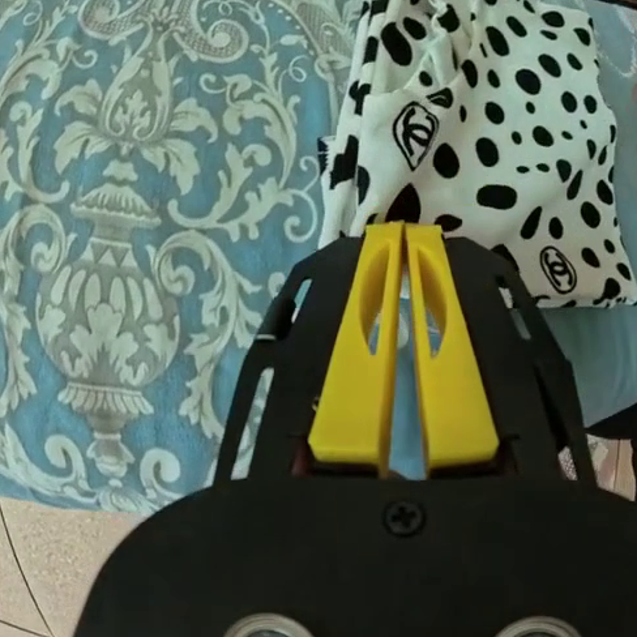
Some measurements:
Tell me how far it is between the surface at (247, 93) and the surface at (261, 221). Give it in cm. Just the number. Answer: 11.7
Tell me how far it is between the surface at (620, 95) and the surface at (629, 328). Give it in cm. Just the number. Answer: 50.4
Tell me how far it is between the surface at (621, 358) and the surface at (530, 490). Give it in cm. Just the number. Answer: 55.8
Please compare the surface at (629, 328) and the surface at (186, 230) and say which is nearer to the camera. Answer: surface at (186, 230)
